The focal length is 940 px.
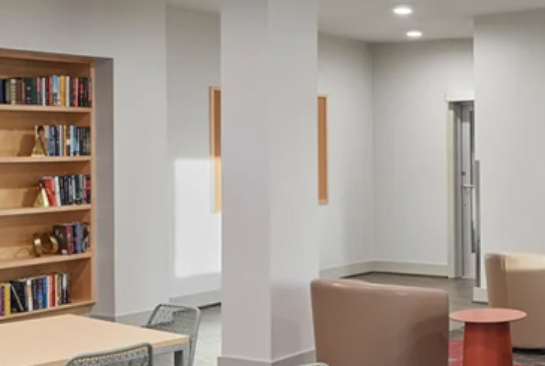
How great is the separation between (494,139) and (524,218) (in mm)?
864

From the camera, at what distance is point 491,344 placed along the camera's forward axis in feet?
17.8

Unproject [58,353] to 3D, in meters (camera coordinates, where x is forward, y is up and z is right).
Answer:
(3.64, -0.66, -0.83)

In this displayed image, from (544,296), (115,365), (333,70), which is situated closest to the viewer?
(115,365)

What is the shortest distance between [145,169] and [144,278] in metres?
0.97

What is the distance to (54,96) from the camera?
312 inches

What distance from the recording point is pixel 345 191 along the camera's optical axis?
1174 cm

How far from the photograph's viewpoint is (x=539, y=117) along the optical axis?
9.45m

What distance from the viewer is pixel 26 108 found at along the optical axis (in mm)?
7679

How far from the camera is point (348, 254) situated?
11834 mm

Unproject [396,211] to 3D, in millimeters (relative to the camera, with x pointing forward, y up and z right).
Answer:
(12119, -365, 1593)

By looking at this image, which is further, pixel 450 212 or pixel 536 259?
pixel 450 212

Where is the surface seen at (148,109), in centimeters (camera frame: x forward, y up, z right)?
(838, 65, -110)

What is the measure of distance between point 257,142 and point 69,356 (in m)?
2.97

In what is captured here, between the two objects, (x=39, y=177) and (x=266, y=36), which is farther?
(x=39, y=177)

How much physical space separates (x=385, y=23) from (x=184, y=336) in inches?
272

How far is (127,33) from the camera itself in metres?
8.18

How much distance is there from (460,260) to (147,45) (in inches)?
210

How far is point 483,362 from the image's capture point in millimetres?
5425

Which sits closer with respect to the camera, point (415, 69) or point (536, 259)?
point (536, 259)

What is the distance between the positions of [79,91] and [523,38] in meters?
4.47

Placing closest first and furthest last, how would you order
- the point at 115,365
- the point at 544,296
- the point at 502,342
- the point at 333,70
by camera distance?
the point at 115,365
the point at 502,342
the point at 544,296
the point at 333,70

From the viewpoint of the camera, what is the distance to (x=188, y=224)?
30.8 feet
